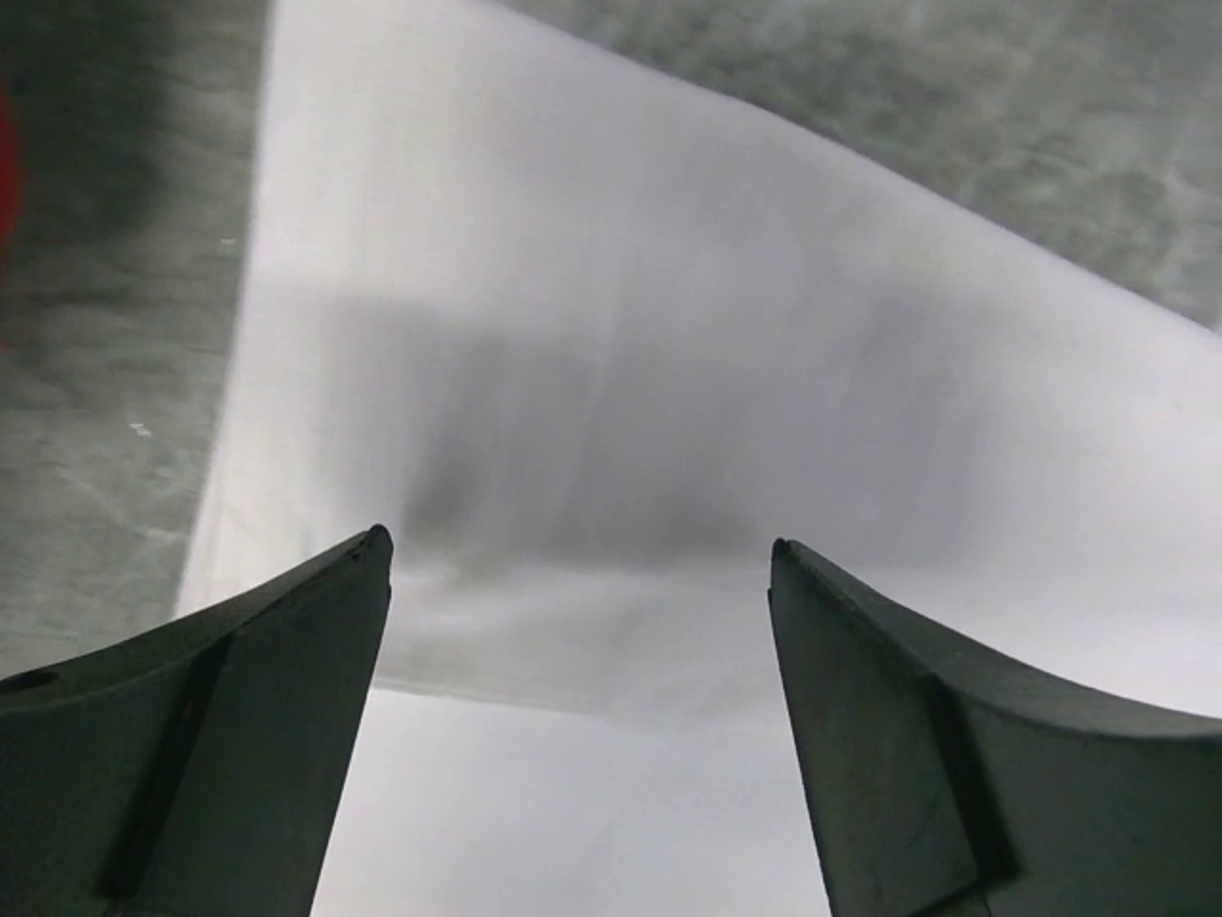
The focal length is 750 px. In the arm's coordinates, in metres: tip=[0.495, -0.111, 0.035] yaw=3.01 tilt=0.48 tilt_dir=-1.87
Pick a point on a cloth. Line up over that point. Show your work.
Cloth: at (587, 325)
Spot straight below the gripper: (574, 508)
Gap right in the image ≈ 0.003 m
Gap up in the image ≈ 0.041 m
Image right, in the arm's axes = (cos(yaw), sin(yaw)) = (cos(3.01), sin(3.01)) = (-0.991, 0.131)
Image up, in the arm's axes = (-sin(yaw), cos(yaw)) = (-0.131, -0.991)
Move = gap right · image right + gap up · image up = 0.003 · (-0.991, 0.131) + 0.041 · (-0.131, -0.991) = (-0.008, -0.040) m
Goal = tip + move = (0.495, -0.111) + (-0.008, -0.040) = (0.487, -0.151) m
Distance to move = √((-0.008)² + (-0.040)²) = 0.041 m
Already lined up (within 0.02 m)? 0.041 ≥ 0.02, so no
